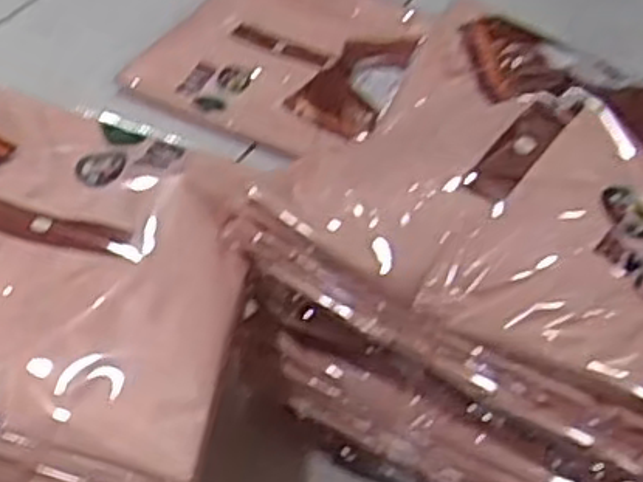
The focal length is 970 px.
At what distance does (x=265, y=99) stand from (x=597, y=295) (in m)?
0.522

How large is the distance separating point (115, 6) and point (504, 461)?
85.7 centimetres

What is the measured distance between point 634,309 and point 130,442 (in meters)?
0.296

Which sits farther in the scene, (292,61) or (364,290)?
(292,61)

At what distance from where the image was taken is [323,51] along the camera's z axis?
112.7cm

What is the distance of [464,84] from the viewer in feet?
2.534

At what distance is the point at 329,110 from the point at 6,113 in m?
0.452

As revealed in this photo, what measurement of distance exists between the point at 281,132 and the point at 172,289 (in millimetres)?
462

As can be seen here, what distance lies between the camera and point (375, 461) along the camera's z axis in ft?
2.329

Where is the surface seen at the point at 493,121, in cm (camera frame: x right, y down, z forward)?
(11.7, -8.5, 71.0)

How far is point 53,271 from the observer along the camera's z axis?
0.574 m

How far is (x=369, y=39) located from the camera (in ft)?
3.756

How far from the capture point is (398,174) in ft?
2.228

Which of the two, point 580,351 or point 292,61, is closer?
point 580,351

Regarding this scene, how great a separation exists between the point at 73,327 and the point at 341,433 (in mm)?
238

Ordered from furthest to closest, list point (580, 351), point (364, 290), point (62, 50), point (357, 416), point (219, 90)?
point (62, 50) > point (219, 90) > point (357, 416) > point (364, 290) > point (580, 351)

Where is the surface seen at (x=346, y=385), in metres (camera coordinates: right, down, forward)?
(0.015, 0.100, 0.694)

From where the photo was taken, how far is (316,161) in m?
0.702

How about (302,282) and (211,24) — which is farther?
(211,24)

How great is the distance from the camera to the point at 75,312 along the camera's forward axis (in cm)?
55.9

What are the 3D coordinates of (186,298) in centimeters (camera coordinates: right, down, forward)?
(-8.2, 3.5, 58.8)

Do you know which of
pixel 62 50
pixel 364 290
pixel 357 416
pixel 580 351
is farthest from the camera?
pixel 62 50

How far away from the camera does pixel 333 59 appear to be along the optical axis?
1117mm
